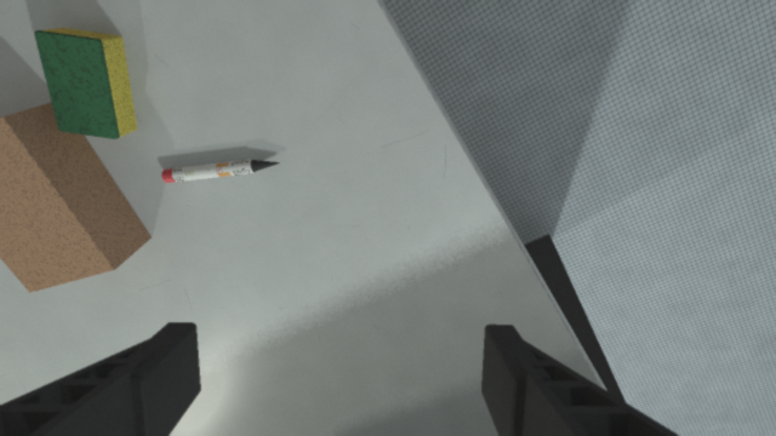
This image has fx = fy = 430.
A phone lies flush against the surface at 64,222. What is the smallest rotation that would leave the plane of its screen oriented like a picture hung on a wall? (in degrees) 90
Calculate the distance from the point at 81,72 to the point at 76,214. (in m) 0.141
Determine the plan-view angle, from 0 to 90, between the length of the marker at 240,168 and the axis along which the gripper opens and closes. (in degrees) 10
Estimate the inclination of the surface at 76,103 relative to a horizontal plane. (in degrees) 0
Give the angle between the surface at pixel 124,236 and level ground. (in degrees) 90
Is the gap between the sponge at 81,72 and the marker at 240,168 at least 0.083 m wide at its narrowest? no
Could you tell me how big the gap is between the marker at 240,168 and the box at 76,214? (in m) 0.067
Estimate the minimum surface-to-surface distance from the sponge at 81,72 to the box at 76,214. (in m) 0.010
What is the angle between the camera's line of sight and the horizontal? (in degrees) 61
